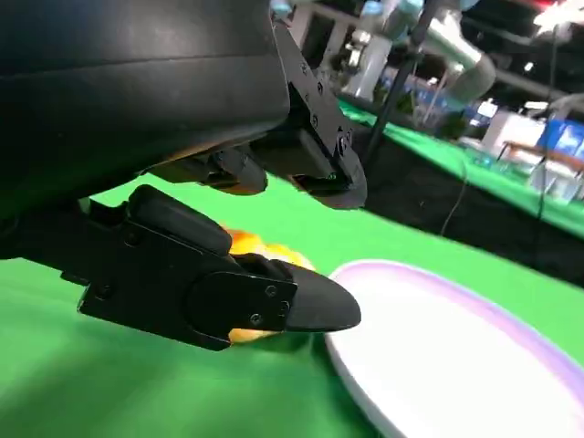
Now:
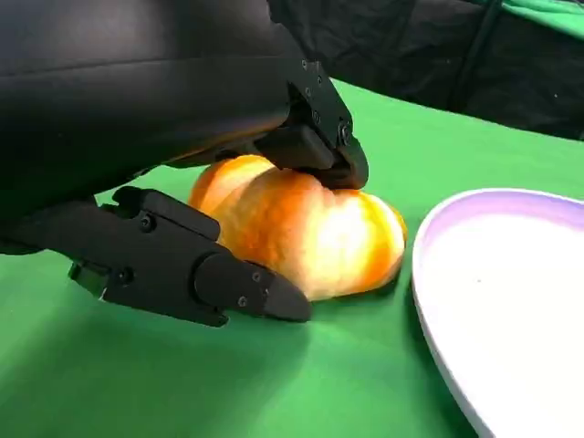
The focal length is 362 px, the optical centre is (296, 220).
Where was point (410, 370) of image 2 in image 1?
[319, 379]
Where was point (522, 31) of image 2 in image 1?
[397, 153]
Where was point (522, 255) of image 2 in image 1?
[395, 308]
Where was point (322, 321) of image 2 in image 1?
[255, 344]
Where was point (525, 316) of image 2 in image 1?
[396, 347]
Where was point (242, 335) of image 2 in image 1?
[193, 350]
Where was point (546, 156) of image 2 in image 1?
[412, 244]
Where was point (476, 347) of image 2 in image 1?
[364, 365]
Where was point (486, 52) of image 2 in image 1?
[373, 164]
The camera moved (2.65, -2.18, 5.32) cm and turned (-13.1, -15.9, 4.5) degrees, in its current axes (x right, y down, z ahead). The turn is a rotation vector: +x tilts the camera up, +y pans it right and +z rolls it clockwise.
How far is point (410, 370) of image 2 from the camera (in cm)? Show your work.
Match in image 1: (319, 379)
Lens distortion: small
Without the rotation = (319, 379) rotated by (13.1, 15.9, -4.5) degrees = (429, 288)
Disparity in y = 288 - 370 = -82 px
Pixels from centre = 288 - 220 = 68 px
Depth = (focal length * move down - pixels from centre * move ahead) / disparity = (362 * (-2.18) - 68 * 5.32) / (-82) = (-789.16 - 361.76) / (-82) = -1150.92 / (-82) = 14.0 cm
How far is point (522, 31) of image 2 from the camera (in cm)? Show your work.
Match in image 1: (397, 153)
Lens distortion: small
Without the rotation = (397, 153) rotated by (13.1, 15.9, -4.5) degrees = (522, 31)
Disparity in x = 522 - 522 = 0 px, too small to triangulate
Depth by eye: about 60.7 cm
